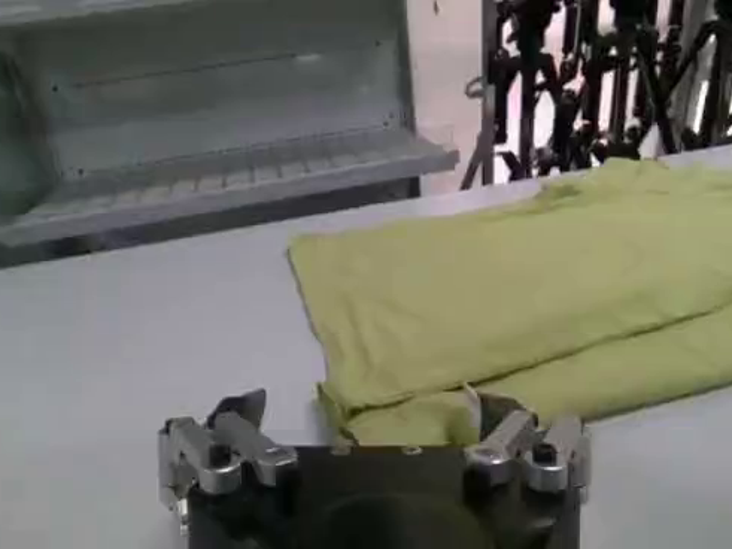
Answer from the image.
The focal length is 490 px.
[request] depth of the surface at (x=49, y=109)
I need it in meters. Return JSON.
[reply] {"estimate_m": 1.11}
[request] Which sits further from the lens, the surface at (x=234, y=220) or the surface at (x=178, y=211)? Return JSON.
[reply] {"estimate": "surface at (x=234, y=220)"}
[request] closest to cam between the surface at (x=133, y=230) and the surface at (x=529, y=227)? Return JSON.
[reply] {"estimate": "surface at (x=529, y=227)"}
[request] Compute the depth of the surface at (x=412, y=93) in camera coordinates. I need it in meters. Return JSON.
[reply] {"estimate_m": 1.28}
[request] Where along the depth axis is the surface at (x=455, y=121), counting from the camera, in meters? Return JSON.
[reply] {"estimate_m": 1.38}
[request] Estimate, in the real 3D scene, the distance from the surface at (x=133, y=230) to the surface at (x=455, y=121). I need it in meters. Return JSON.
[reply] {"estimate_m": 0.90}
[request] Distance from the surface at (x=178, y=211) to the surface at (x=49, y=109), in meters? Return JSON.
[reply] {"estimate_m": 0.50}
